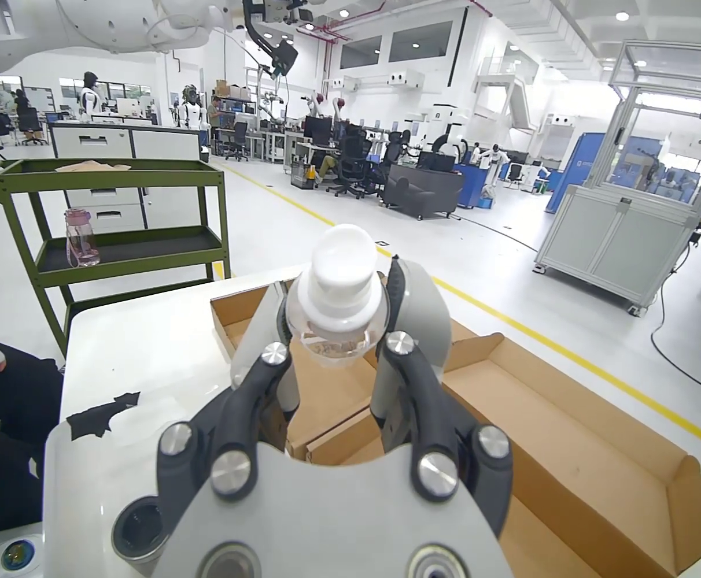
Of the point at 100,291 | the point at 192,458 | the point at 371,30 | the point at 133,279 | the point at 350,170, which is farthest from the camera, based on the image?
the point at 371,30

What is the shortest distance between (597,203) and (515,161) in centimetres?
443.4

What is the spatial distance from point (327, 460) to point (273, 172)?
552.4cm

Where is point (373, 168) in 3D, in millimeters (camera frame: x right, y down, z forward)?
(345, -1908, 4307)

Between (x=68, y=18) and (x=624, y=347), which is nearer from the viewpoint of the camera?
(x=68, y=18)

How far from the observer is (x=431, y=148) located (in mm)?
3529

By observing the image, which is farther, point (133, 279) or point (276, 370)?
point (133, 279)

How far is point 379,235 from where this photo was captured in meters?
2.831

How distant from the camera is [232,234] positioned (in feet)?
8.088

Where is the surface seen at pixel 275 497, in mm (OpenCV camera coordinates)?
(-15, 42, 54)

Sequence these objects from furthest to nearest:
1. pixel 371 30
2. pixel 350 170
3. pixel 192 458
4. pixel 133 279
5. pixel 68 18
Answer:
pixel 371 30
pixel 350 170
pixel 133 279
pixel 68 18
pixel 192 458

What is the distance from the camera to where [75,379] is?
1.314 ft

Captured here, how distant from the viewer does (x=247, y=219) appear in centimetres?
282.7

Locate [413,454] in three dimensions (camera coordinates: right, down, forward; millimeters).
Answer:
(14, 37, 62)

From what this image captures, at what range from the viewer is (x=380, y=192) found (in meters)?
4.319

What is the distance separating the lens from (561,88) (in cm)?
469.3

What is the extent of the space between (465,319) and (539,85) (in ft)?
19.038

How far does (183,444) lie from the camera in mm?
66

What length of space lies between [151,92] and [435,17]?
5.579 m

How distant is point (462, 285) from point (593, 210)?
3.578 ft

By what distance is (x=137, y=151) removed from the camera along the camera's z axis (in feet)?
4.588

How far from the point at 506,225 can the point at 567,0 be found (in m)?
3.493

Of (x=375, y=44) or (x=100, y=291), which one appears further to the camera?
(x=375, y=44)
